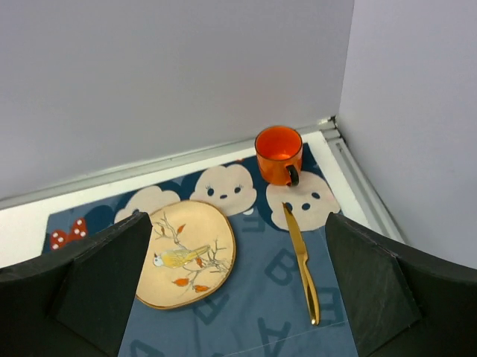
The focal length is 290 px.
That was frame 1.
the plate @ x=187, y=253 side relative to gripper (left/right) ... left
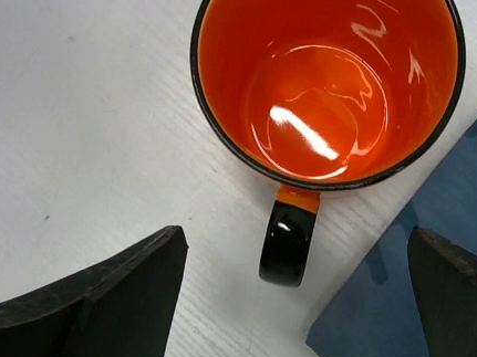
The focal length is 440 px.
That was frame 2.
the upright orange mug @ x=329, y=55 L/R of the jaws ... right
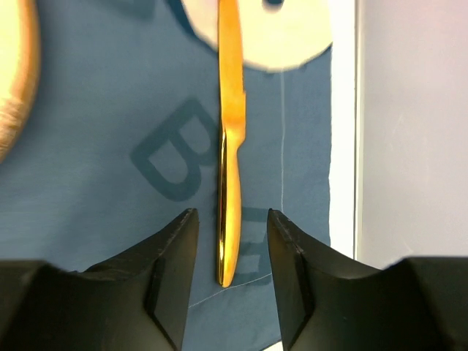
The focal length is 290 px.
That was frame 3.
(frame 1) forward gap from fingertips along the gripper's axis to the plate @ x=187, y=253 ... 156mm
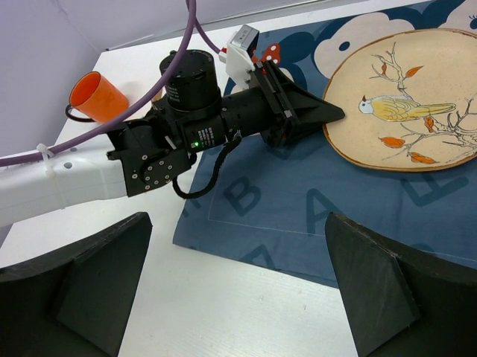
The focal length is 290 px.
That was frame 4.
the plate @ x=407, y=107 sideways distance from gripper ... right 208mm
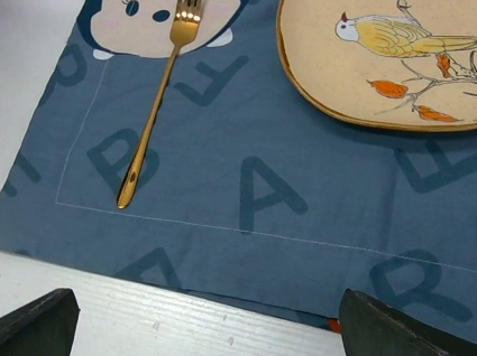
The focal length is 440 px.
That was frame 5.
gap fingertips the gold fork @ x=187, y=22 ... 307mm
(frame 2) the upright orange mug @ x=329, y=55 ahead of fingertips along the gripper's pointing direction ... 97mm
